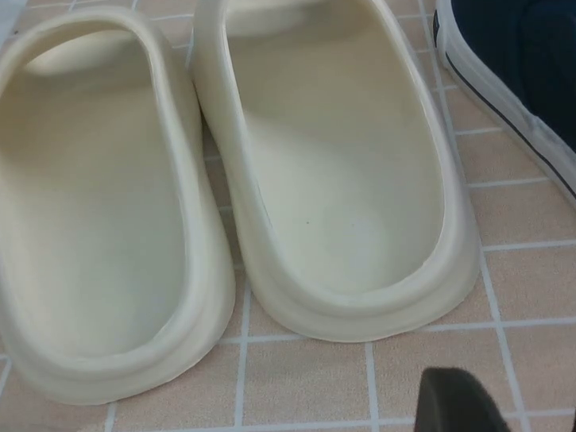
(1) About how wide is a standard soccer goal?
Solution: About 7.3 metres
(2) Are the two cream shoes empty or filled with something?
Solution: Empty
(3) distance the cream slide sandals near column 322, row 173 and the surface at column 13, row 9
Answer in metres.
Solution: Around 0.388m.
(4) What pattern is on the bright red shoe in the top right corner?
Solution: The shoe in the top right corner isn't bright red; it is dark, navy or black, with a white edge.
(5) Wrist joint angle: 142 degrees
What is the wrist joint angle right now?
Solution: 142 degrees
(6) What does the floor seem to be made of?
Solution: Ceramic or stone tiles
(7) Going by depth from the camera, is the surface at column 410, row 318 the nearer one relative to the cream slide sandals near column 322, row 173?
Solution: Yes.
